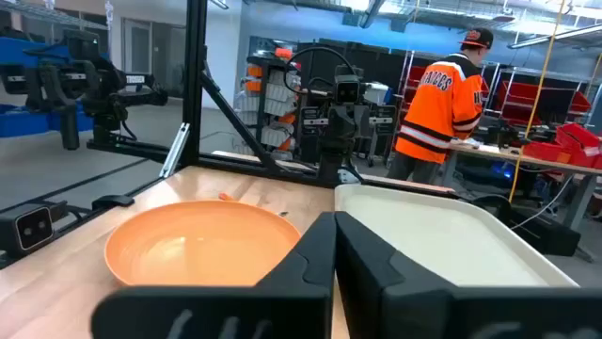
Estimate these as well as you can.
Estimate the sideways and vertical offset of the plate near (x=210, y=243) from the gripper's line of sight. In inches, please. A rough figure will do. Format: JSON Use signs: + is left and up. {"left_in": 6, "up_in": -8}
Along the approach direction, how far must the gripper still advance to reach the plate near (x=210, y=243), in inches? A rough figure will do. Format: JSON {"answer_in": 11}
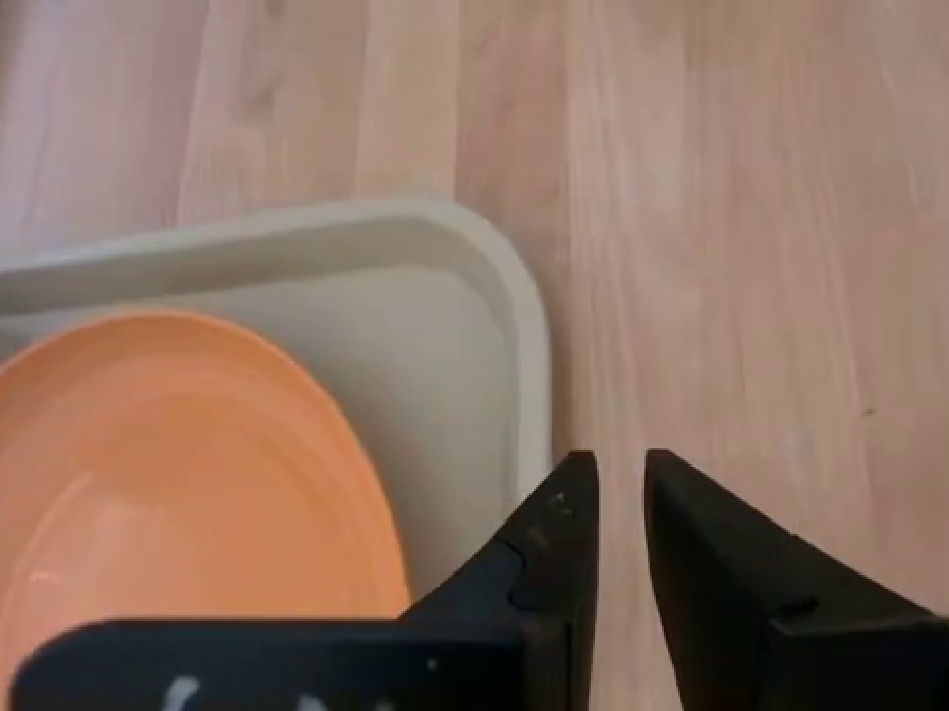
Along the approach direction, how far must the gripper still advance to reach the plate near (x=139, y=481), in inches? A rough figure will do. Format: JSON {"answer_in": 6}
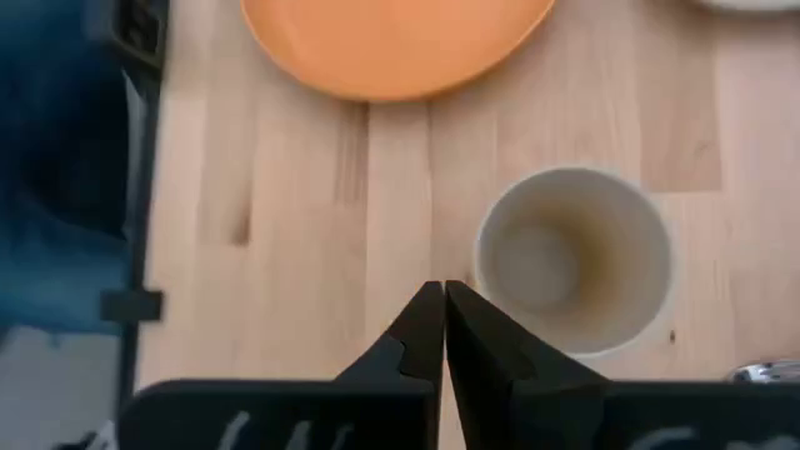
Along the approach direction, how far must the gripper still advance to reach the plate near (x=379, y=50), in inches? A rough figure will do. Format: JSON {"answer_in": 9}
